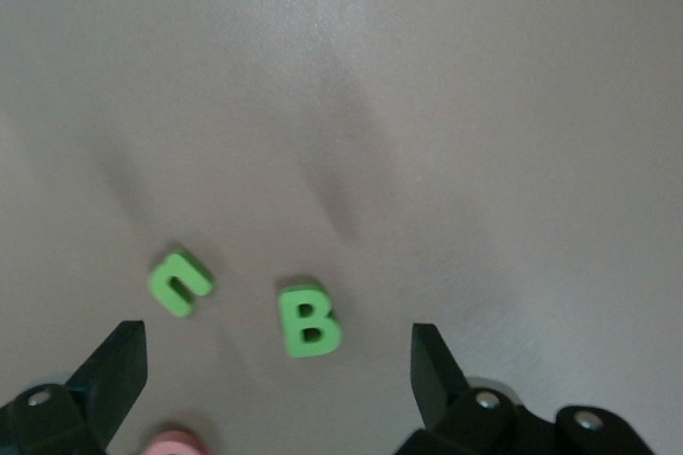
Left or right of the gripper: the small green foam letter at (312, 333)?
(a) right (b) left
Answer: a
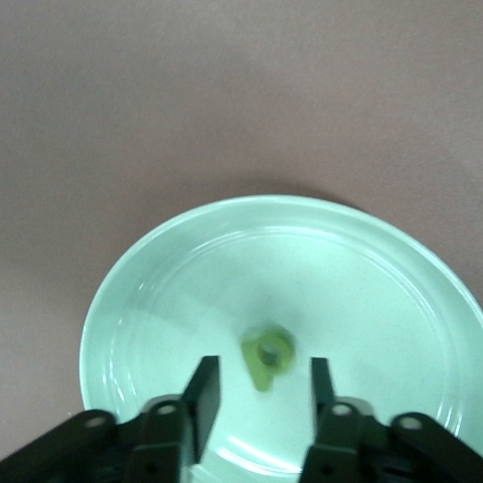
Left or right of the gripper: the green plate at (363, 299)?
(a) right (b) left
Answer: a
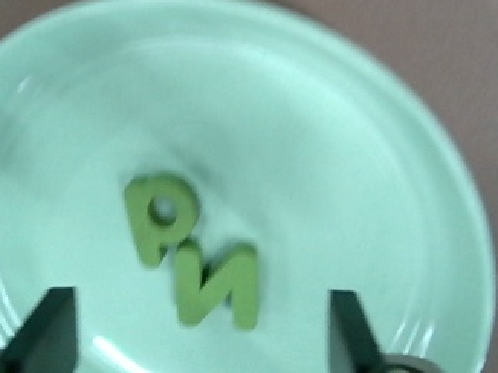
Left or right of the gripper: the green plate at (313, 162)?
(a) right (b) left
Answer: a
